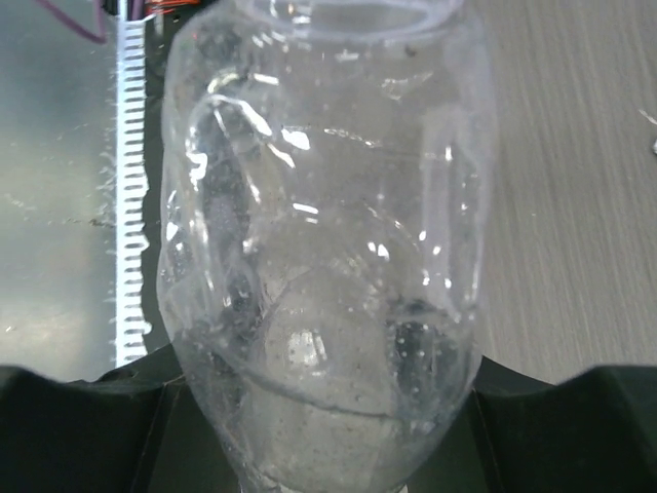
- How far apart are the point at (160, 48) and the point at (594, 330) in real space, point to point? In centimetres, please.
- The straight-line distance between the point at (160, 48) and the point at (594, 330) is 47.7 centimeters.
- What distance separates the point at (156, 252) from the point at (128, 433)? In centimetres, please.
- A string stretched from the point at (156, 252) to the point at (128, 433) would measure 33.4 centimeters.
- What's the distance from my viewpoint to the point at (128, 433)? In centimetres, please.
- Along the camera's viewing axis, the point at (128, 433) is 5.4 centimeters out.
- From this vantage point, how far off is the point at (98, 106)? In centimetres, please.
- From the viewpoint of this photo, the point at (98, 106) is 38.3 centimeters away.
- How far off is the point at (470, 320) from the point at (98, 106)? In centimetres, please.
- The real-world distance between the point at (98, 106) and the point at (470, 320) is approximately 40.2 centimeters.
